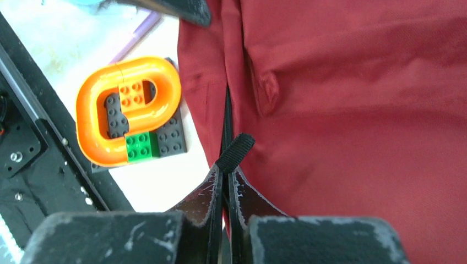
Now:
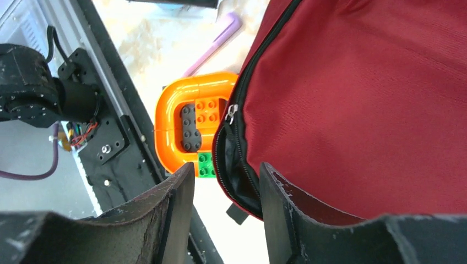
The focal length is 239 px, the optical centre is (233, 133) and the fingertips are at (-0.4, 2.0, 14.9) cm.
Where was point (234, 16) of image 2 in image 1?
[153, 9]
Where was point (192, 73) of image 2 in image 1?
[115, 63]
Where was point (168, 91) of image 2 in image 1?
[89, 80]
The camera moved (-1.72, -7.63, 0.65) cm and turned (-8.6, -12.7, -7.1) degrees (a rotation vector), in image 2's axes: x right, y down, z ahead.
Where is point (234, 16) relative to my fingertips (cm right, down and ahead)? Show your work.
Same point in image 1: (153, 9)
Lens distortion: small
With the camera's turn undone = (153, 9) rotated by (8.6, 12.7, 7.1) degrees = (223, -40)
Shift in y = -40 - 16 = -56 px
Pixels from centre = -40 - 133 = -173 px
Depth = (focal length * move down - pixels from centre * move ahead) / shift = (239 * (-7.63) - (-173) * 0.65) / (-56) = (-1823.57 - (-112.45)) / (-56) = -1711.12 / (-56) = 30.6 cm
Right of the camera ≈ 0.1 cm
Down from the camera ≈ -15.1 cm
From the fingertips = (right, down, depth) - fingertips = (0.1, -15.1, 30.6) - (-0.4, 2.0, 14.9) = (0.5, -17.1, 15.7) cm
Between the fingers? no
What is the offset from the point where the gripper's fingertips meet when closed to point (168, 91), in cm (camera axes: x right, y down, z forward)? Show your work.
Same point in image 1: (89, 80)
Lens distortion: small
With the camera's turn undone = (89, 80) rotated by (8.6, 12.7, 7.1) degrees = (158, 34)
Shift in y = 34 - 91 = -57 px
Pixels from centre = 34 - 133 = -99 px
Depth = (focal length * move down - pixels from centre * move ahead) / shift = (239 * (-7.63) - (-99) * 0.65) / (-57) = (-1823.57 - (-64.35)) / (-57) = -1759.22 / (-57) = 30.9 cm
Right of the camera = (x - centre x) * depth / focal length = (168 - 233) * 30.9 / 239 = -8.4 cm
Down from the camera = (y - centre y) * depth / focal length = (91 - 133) * 30.9 / 239 = -5.4 cm
From the fingertips = (right, down, depth) - fingertips = (-8.4, -5.4, 30.9) - (-0.4, 2.0, 14.9) = (-8.0, -7.4, 16.0) cm
Between the fingers? no
